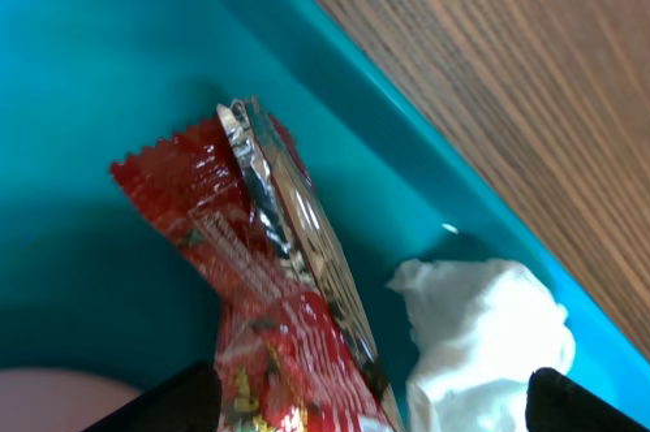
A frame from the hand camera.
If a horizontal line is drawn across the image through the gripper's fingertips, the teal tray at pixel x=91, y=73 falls above it.
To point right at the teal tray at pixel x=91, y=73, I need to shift 6.8 cm to the left and 6.3 cm up.
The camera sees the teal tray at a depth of 10.2 cm.
